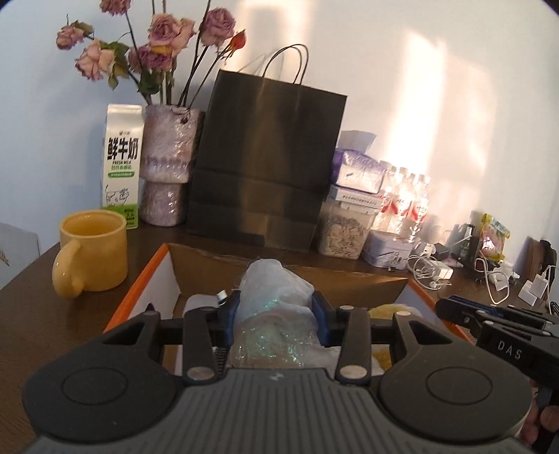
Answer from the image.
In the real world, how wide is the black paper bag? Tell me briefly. About 0.260 m across.
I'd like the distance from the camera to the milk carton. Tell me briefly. About 0.397 m.
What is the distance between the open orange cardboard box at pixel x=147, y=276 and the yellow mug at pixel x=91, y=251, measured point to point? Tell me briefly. Close to 0.097 m.
